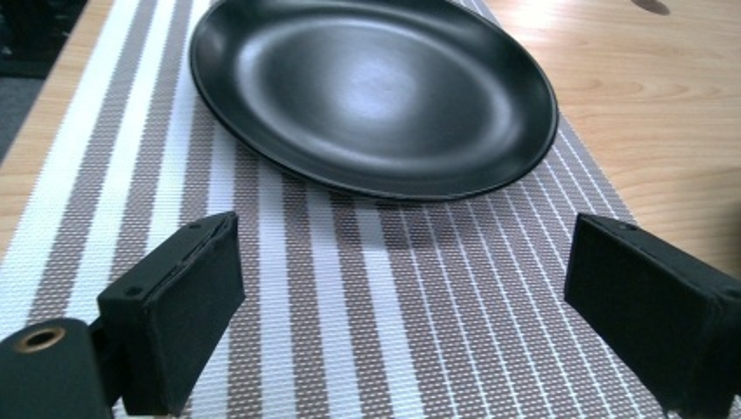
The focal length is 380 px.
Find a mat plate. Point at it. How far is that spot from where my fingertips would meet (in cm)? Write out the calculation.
Where the fingertips would meet: pixel (403, 234), depth ≈ 11.4 cm
Mat plate: pixel (371, 93), depth ≈ 24.1 cm
Ahead = object depth - fingertip depth = 24.1 - 11.4 = 12.7 cm
Right of the fingertips ≈ -0.9 cm
Down from the fingertips ≈ -8.1 cm
Total distance = √(ahead² + right² + down²) = √(12.7² + (-0.9)² + (-8.1)²) = 15.1 cm
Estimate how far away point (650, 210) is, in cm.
22.5
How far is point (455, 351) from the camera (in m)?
0.152
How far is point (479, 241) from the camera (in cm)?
18.7
